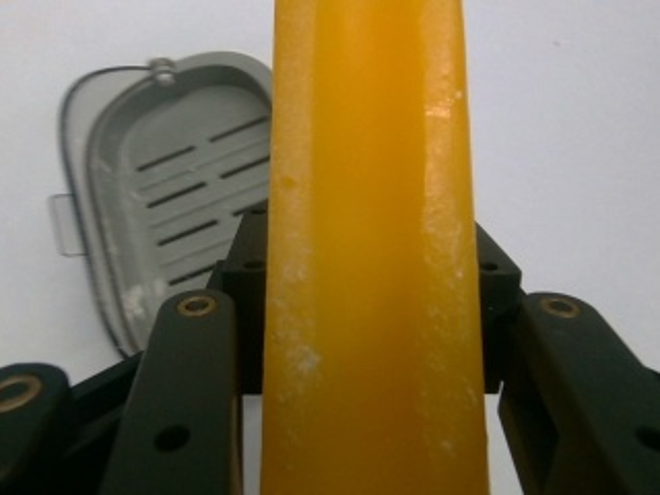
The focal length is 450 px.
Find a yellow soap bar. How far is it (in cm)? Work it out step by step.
Pixel: (372, 256)
Edge pixels: (269, 247), (475, 247)
Apparent size = 475 − 269 = 206 px
Actual size ≈ 3.4 cm
Distance = focal length × actual size / apparent size = 450 × 3.4 / 206 = 7.4 cm
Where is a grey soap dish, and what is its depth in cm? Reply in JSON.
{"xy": [166, 186], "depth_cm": 17.7}
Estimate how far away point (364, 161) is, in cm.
7.4
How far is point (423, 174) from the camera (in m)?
0.074
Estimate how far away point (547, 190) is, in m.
0.236
